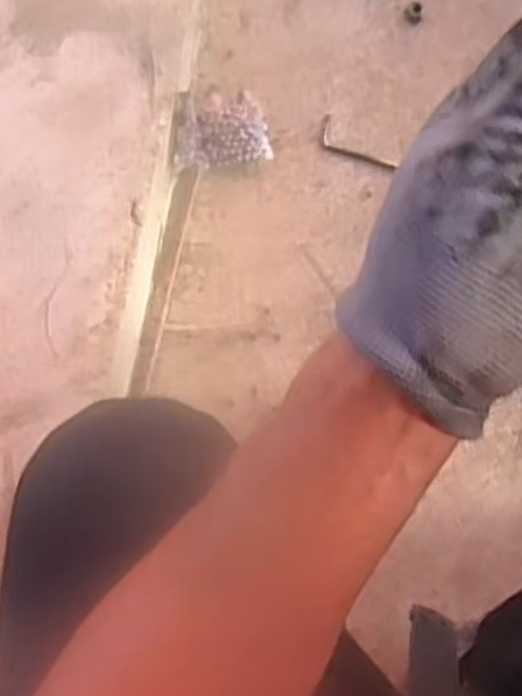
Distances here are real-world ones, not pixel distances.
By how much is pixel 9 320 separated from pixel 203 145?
24.5 cm

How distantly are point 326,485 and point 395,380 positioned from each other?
0.044 m

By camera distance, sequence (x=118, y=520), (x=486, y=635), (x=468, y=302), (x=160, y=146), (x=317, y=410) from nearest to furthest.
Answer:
(x=468, y=302), (x=317, y=410), (x=118, y=520), (x=160, y=146), (x=486, y=635)

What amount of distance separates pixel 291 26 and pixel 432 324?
52.4 centimetres

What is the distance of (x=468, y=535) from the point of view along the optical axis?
0.702 m

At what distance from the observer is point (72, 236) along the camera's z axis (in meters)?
0.547

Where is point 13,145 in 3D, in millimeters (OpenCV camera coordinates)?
(-171, -141, 562)

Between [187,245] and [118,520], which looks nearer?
[118,520]

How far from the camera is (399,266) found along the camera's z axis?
9.62 inches

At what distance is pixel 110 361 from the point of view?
1.756ft

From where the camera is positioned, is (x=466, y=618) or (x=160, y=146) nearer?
(x=160, y=146)

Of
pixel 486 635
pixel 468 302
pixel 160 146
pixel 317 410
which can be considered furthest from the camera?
pixel 486 635

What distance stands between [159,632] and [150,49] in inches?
17.35

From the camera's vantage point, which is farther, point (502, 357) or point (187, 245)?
point (187, 245)

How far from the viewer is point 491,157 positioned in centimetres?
22.4

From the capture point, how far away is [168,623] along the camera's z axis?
0.295 metres

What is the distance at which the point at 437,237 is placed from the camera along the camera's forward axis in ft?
0.771

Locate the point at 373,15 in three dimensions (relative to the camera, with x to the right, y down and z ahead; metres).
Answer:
(0.101, -0.297, 0.697)

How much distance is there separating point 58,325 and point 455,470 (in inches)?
14.65

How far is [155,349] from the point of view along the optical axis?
69.0 centimetres

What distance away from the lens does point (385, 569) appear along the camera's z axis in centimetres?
69.6

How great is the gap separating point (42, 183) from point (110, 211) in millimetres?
50

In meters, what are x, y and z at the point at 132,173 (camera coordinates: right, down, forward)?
(-0.090, -0.123, 0.565)
